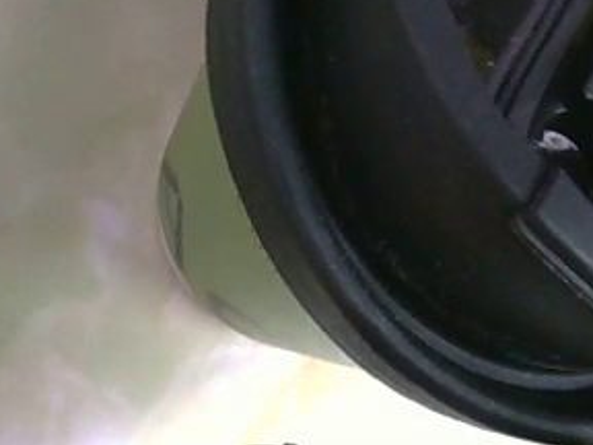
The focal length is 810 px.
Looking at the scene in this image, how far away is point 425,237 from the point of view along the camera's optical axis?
7.9 cm

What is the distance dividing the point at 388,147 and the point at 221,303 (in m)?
0.11

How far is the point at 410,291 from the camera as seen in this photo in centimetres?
8.3

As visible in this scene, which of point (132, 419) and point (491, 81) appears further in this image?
point (132, 419)

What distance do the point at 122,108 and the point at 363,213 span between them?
117 millimetres

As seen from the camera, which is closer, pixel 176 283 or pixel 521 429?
pixel 521 429

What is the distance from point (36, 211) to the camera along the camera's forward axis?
179 millimetres

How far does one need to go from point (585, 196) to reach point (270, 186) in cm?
3.3

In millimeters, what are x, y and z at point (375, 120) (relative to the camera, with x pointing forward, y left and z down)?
(77, -8, -10)

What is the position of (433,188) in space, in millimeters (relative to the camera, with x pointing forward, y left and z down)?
(75, -13, -3)

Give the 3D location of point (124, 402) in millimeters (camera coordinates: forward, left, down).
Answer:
(181, 36, 38)

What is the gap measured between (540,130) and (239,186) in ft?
0.10

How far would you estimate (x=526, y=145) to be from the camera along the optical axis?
7.2 cm

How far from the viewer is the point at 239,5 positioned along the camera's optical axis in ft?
0.25

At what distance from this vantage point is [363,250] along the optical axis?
82 millimetres

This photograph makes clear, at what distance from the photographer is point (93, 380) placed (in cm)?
17.9

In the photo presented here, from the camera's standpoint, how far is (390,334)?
0.08m

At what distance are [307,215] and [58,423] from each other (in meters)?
0.12

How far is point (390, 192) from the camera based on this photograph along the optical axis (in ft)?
0.26

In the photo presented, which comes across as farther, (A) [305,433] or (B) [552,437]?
(A) [305,433]

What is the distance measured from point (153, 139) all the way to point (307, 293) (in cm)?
11.6
